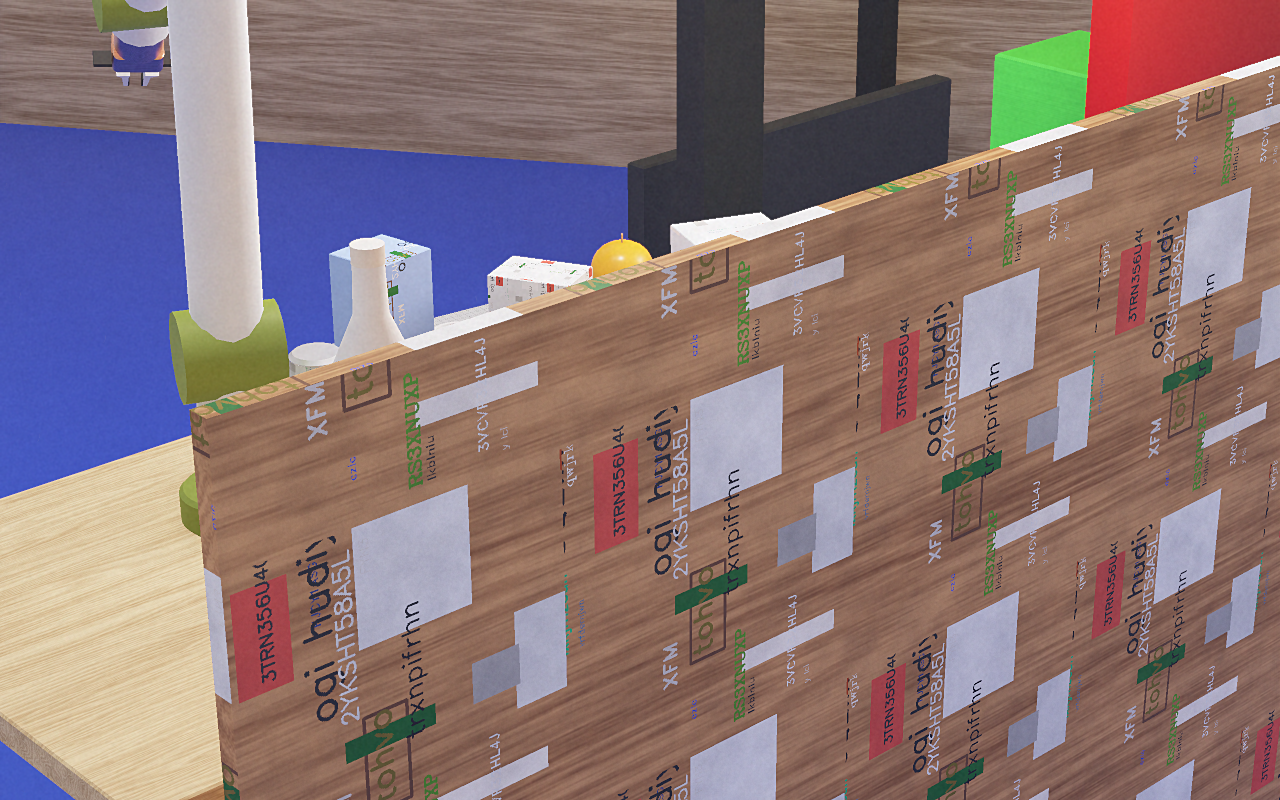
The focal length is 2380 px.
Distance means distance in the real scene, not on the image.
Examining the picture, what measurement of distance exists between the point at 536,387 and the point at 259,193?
3561 mm

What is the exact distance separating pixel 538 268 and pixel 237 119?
1.402 feet

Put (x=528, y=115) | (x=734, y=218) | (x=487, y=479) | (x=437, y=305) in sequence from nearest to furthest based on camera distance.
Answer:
(x=487, y=479), (x=734, y=218), (x=437, y=305), (x=528, y=115)

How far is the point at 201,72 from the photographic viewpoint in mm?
2000

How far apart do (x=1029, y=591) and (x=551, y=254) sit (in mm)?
2675

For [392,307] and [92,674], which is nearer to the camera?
[92,674]

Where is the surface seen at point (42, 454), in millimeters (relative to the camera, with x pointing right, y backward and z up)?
(-982, -3918, -90)

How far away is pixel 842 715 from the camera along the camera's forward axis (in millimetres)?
2056

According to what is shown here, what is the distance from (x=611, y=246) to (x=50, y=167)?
292.5 centimetres

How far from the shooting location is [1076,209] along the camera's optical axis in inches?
81.61

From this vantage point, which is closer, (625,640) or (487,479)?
(487,479)

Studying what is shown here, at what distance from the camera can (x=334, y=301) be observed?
233.2cm

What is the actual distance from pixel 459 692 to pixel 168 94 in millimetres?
4000

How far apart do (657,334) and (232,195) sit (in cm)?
49.2

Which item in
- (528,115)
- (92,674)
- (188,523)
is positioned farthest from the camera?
(528,115)

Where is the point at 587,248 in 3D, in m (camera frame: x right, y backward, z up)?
(-0.106, -4.808, 0.306)

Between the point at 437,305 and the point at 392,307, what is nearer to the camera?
the point at 392,307

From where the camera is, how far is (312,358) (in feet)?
7.339

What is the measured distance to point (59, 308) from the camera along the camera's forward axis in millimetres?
4524

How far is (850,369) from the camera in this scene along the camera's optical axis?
1924 mm

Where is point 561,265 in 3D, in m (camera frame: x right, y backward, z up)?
(-0.078, -2.374, 0.134)

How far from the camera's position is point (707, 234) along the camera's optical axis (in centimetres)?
272.5

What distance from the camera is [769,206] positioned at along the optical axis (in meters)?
4.636
